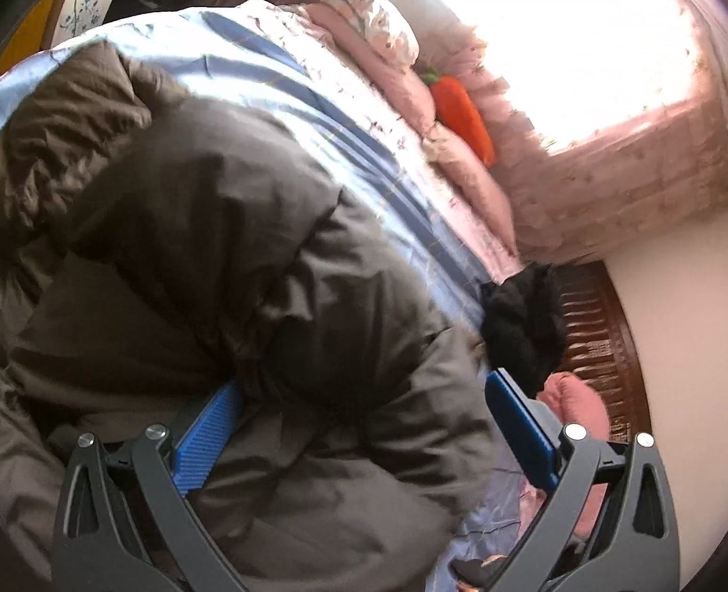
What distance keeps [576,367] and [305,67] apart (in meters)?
1.814

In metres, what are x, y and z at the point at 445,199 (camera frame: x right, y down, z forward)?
(0.254, -0.301, 0.851)

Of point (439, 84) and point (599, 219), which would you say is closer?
point (439, 84)

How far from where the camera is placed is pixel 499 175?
1331mm

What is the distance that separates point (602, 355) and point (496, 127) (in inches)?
53.70

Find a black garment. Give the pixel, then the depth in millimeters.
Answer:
(526,318), 636 millimeters

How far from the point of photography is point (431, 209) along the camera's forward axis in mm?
702

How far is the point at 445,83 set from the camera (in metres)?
0.967

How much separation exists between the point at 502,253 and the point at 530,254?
28.57 inches

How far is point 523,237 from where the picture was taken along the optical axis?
1587mm

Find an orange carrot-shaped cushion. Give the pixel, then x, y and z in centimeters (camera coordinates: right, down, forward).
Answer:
[465,116], at (44.1, -77.9, 103.6)

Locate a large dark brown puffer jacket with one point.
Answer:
[214, 273]

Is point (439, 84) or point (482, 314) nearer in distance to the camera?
point (482, 314)

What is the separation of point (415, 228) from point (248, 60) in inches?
18.42

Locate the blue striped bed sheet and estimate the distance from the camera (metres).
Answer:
(347,126), 0.505 metres

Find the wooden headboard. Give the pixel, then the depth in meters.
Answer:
[606, 347], 1.217 meters

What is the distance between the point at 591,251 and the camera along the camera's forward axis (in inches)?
60.07

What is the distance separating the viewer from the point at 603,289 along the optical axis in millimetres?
1399

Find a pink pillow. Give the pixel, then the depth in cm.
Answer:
(577, 404), 81.2 cm

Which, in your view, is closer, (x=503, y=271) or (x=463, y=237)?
(x=463, y=237)

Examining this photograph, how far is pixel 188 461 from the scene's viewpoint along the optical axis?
0.204 feet

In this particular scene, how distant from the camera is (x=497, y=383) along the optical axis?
0.325ft

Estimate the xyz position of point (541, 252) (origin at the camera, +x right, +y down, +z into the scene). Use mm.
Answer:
(1168, -283, 1646)
